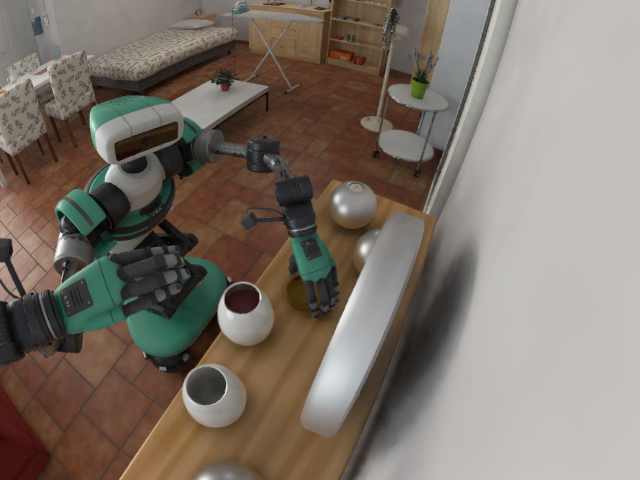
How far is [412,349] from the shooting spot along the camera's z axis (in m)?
0.578

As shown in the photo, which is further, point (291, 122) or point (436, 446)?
point (291, 122)

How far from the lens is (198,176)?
93.28 inches

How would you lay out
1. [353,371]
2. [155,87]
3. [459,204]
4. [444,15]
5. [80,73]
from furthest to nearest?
[155,87] → [444,15] → [80,73] → [459,204] → [353,371]

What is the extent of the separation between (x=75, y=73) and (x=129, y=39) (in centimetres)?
217.5

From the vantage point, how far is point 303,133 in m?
2.889

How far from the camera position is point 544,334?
0.150 m

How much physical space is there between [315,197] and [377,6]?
10.864 ft

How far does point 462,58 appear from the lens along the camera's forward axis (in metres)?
2.166

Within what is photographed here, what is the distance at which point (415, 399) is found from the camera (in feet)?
1.236

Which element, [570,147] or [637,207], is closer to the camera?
[637,207]

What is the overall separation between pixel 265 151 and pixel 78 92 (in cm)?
286.4

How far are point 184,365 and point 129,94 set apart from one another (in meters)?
3.658

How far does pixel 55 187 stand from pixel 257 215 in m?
1.888

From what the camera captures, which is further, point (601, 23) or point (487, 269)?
point (487, 269)

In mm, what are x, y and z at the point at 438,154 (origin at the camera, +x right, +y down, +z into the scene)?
(1083, -781, 2832)

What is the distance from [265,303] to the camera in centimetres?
58.8

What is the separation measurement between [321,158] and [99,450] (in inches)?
97.52

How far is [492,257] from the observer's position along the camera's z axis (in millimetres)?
314

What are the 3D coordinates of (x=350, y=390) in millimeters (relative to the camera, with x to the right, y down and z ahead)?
(32, 155, 318)

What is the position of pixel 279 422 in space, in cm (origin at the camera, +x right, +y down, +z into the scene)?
(-7.4, 33.1, 53.7)

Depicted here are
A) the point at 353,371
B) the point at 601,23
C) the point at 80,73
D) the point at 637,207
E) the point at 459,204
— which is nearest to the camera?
the point at 637,207

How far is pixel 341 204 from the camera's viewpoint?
807 mm
